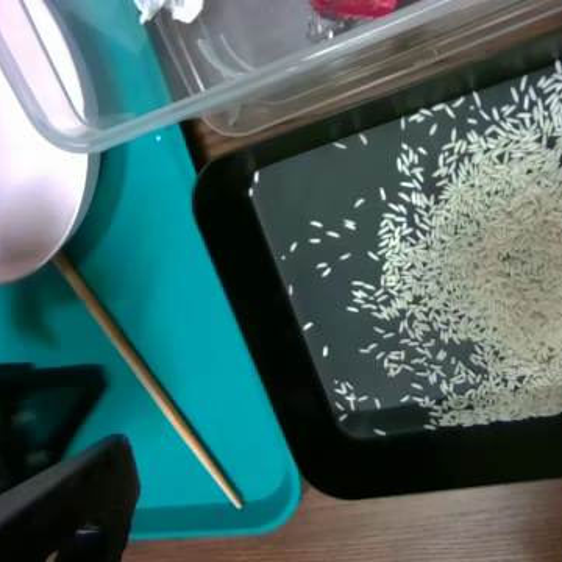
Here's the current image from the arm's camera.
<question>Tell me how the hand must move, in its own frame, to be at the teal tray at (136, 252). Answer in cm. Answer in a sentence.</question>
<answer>You'd move 13.1cm left, 3.8cm down and 20.5cm forward.</answer>
